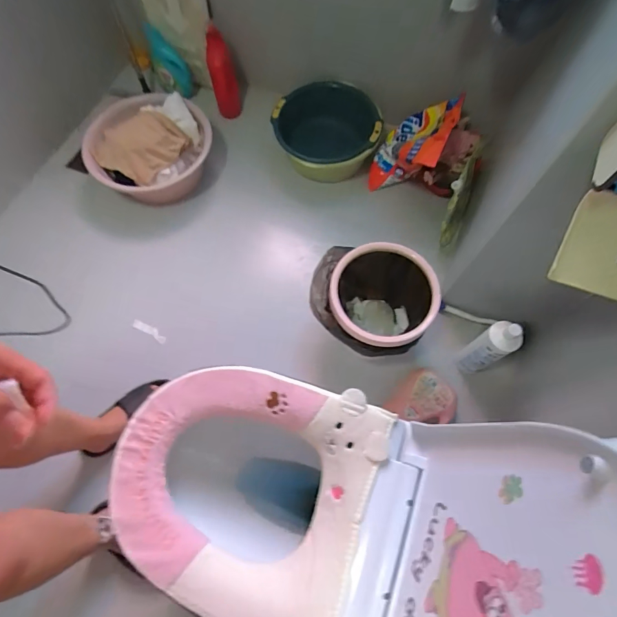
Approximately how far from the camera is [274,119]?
1355 millimetres

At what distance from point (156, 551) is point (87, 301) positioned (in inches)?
40.77

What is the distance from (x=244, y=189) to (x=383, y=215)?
1.723 feet

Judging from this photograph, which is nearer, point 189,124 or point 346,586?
point 346,586

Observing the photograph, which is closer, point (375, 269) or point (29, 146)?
point (375, 269)

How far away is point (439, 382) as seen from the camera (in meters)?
1.026

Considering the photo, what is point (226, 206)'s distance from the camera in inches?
57.45

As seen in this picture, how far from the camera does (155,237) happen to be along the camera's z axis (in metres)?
1.452

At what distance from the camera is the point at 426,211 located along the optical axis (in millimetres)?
1354

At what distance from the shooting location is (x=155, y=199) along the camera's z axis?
1465mm

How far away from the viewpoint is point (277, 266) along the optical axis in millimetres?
1339

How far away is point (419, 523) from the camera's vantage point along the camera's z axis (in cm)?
58.1

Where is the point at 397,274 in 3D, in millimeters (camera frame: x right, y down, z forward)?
(228, -87, 993)

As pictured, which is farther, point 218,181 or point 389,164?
point 218,181

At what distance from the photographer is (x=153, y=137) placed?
1.293 m

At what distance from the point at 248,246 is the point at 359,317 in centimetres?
52.5

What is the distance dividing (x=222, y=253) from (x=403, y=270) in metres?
0.702

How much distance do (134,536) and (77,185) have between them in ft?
4.501

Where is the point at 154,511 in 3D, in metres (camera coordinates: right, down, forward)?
(-0.243, 0.321, 0.611)

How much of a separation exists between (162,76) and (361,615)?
1864 millimetres

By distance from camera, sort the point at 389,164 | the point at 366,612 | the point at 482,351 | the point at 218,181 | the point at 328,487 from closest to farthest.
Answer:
the point at 366,612
the point at 328,487
the point at 482,351
the point at 389,164
the point at 218,181

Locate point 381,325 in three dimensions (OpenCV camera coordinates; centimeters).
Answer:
(21.5, 4.9, 113.6)

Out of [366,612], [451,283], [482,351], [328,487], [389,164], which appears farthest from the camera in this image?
[389,164]
